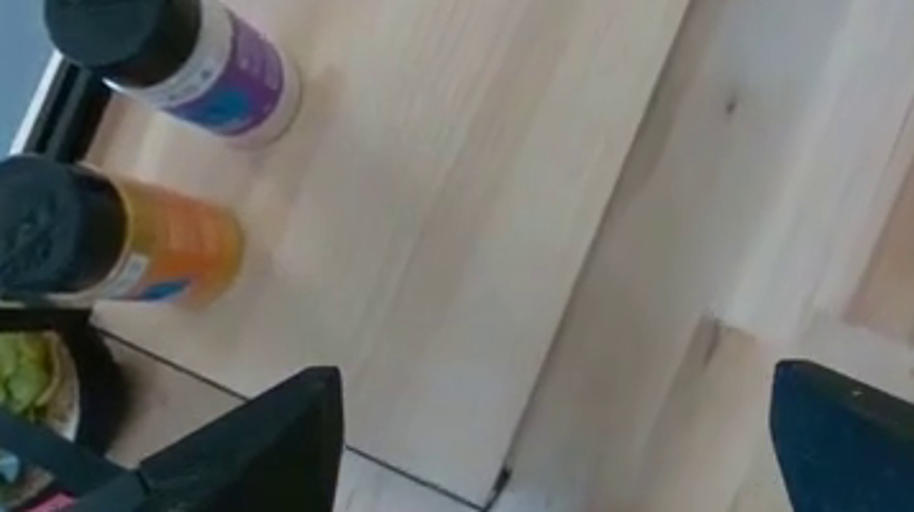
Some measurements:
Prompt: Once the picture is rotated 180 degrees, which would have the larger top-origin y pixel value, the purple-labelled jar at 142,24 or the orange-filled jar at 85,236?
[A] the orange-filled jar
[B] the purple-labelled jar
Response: B

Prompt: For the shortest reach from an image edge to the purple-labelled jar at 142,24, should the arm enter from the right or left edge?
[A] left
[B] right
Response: A

